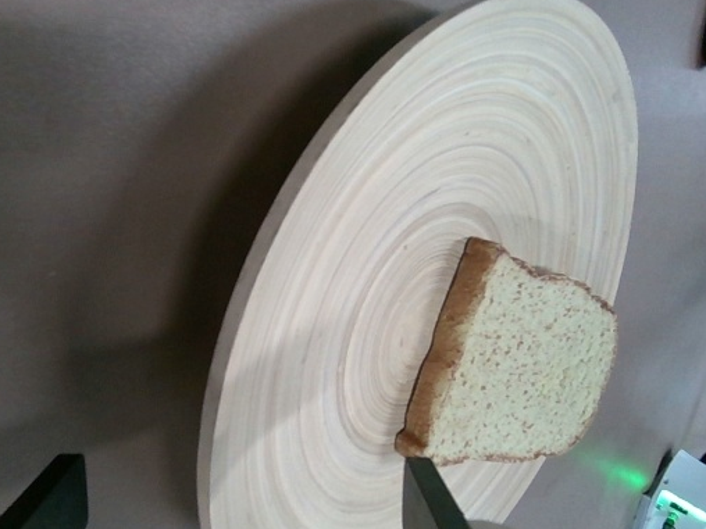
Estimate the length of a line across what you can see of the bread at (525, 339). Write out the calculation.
True size ≈ 10.9 cm
Opposite edges: (481, 460), (550, 272)
Apparent size = √((550 - 481)² + (460 - 272)²) = 200 px
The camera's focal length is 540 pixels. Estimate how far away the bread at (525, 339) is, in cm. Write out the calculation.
Depth = focal length · true size / apparent size = 540 · 10.9 / 200 = 29.4 cm
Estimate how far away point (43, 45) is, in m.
0.136
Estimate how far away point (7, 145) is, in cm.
13.7
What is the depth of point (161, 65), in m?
0.157
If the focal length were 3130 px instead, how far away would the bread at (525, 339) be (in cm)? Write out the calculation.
Depth = focal length · true size / apparent size = 3130 · 10.9 / 200 = 170.6 cm
